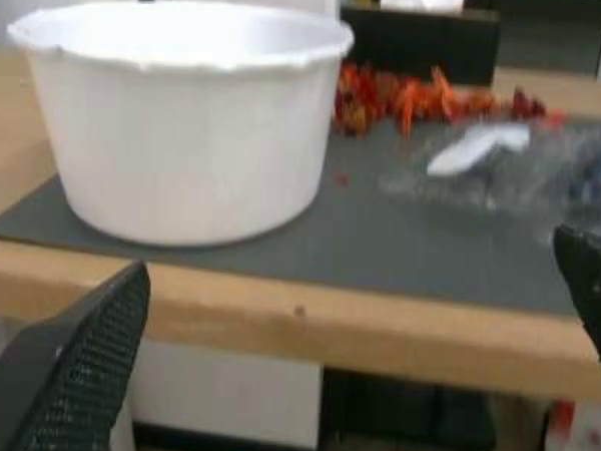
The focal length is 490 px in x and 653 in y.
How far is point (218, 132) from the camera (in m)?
0.27
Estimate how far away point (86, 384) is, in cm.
8.6
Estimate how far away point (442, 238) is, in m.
0.34
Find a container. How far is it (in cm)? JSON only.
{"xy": [186, 110], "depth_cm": 26.1}
